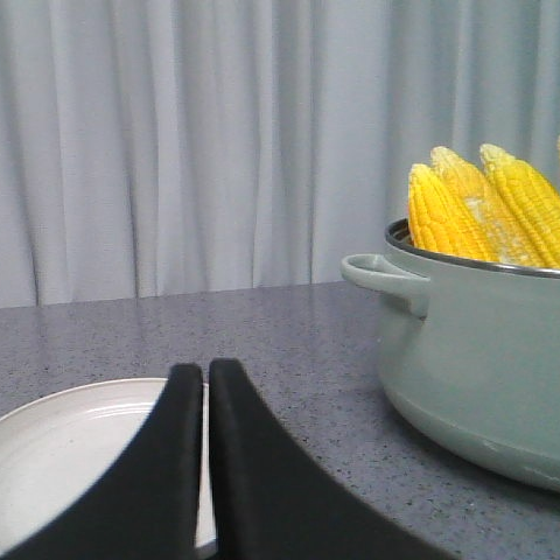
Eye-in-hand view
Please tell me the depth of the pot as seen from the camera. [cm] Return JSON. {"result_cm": 31.6}
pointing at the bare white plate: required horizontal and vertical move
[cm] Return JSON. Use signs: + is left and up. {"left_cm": 10.3, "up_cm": -18.8}
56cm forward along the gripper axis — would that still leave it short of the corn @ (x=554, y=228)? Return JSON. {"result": false}
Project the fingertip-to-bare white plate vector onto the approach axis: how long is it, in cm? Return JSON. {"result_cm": 20.2}
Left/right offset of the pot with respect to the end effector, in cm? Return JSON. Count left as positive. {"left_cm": -15.5}
